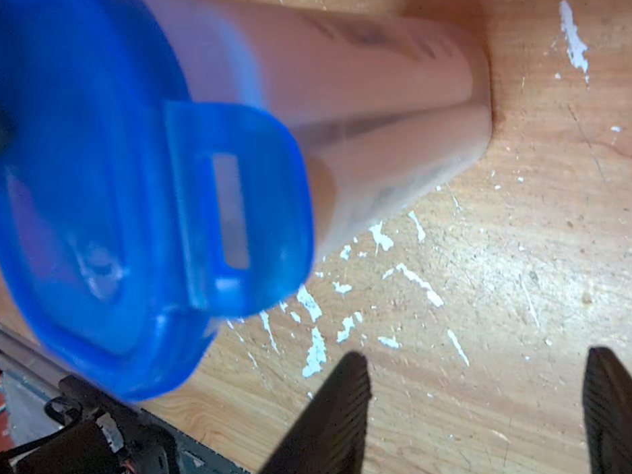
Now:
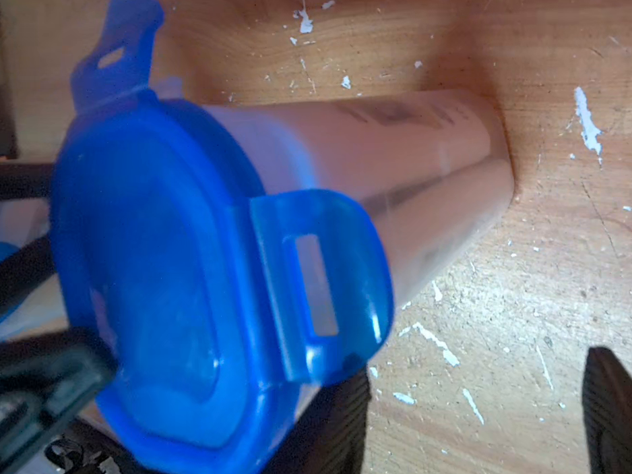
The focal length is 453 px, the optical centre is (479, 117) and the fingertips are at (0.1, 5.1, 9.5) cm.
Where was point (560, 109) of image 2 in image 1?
[544, 26]
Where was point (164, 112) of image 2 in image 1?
out of view
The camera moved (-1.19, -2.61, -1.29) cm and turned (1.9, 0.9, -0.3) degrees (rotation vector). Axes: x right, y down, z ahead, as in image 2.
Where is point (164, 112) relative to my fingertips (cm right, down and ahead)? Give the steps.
Match in image 1: out of view, so can't triangulate
Estimated depth ≈ 10.6 cm
Right of the camera = (x − centre x) × depth / focal length = (164 − 479) × 10.6 / 453 = -7.4 cm
Down from the camera = (y − centre y) × depth / focal length = (112 − 117) × 10.6 / 453 = -0.1 cm
From the fingertips = (right, down, depth) − fingertips = (-7.4, -0.1, 10.6) − (0.1, 5.1, 9.5) = (-7.5, -5.2, 1.1) cm
If I closed now, would that point be between the fingertips? no
